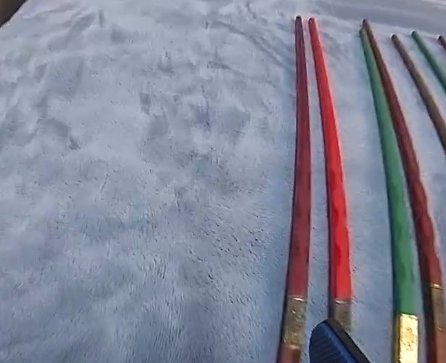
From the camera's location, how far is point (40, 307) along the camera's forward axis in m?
0.14

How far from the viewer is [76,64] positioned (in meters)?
0.23

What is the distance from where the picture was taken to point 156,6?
27.8 cm

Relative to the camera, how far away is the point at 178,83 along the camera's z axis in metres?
0.22

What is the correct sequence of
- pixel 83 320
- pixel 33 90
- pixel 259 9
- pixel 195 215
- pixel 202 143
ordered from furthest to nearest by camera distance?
pixel 259 9 → pixel 33 90 → pixel 202 143 → pixel 195 215 → pixel 83 320

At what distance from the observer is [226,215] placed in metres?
0.17

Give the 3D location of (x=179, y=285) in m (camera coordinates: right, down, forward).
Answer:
(-0.015, 0.037, 0.147)

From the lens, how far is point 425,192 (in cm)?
18.2

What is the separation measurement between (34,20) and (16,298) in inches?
8.45

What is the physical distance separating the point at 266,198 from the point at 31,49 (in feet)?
0.58

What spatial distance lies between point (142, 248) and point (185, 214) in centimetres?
2.3

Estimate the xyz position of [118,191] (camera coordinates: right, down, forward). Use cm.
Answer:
(-4.3, 0.4, 17.3)

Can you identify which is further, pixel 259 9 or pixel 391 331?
pixel 259 9

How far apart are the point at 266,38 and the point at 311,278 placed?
16.0cm

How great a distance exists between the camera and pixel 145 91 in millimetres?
215

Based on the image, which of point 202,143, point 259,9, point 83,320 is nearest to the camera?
point 83,320

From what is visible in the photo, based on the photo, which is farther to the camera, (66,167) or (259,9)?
(259,9)

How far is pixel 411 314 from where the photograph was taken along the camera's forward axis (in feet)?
0.46

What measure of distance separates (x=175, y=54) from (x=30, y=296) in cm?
15.9

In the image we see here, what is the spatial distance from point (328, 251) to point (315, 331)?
0.05 m

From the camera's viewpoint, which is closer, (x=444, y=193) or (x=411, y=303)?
(x=411, y=303)

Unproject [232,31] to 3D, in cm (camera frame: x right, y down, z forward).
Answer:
(0.9, -9.5, 25.9)

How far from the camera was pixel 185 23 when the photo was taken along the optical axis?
264 mm
